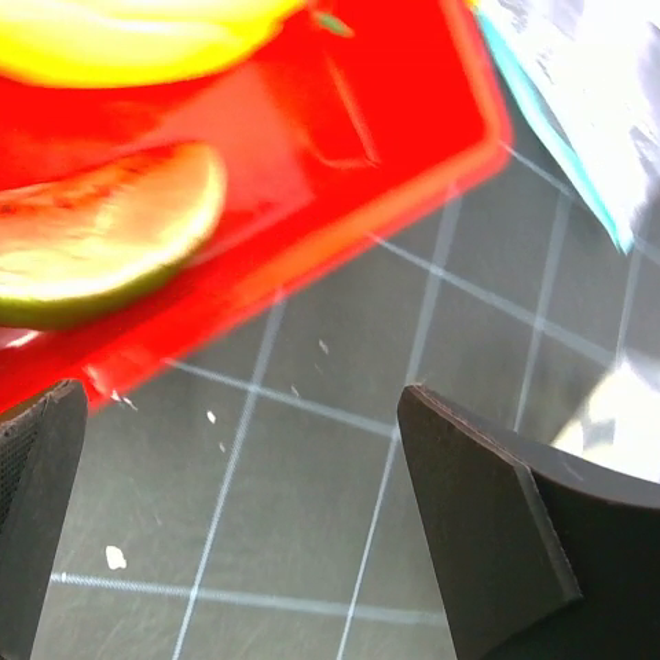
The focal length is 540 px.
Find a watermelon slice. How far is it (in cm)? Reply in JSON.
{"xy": [40, 234], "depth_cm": 20.9}
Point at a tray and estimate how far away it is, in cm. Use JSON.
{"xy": [363, 112], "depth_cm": 31.0}
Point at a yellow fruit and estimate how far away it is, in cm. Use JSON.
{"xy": [90, 33], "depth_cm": 18.9}
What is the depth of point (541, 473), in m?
0.08
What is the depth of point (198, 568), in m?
0.28
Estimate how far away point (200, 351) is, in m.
0.28
